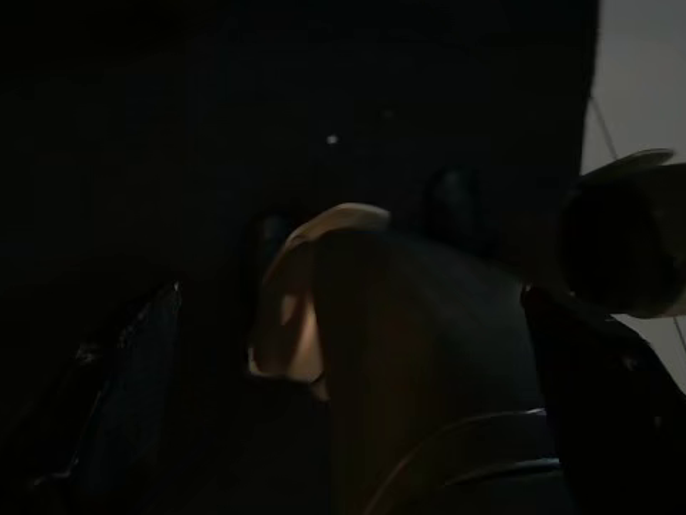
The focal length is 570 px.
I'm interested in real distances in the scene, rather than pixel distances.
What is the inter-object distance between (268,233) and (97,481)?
533 mm

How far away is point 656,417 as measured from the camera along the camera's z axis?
0.08 metres

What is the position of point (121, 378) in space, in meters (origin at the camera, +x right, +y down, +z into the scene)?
(-0.031, 0.017, 0.078)

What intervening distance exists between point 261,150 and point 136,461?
1.736ft

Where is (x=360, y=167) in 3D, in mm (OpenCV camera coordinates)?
(19, -100, 626)

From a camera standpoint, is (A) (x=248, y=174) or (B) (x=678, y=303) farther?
(A) (x=248, y=174)

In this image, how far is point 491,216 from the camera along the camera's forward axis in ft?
2.28

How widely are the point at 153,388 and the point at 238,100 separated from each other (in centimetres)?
52.0

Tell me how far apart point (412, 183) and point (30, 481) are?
2.007ft

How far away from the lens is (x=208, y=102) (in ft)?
1.85

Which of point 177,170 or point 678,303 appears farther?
point 177,170

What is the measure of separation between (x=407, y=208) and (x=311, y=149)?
133 millimetres

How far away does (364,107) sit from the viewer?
617 millimetres

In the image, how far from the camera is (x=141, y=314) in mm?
90

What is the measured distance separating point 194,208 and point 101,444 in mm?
525

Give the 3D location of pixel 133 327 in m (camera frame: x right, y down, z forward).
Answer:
(-0.032, 0.011, 0.086)

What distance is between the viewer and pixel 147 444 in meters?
0.09

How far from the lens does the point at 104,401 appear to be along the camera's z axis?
0.240 ft

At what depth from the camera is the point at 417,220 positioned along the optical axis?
0.67 m

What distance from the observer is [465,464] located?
117mm

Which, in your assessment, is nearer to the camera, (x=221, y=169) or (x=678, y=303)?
(x=678, y=303)
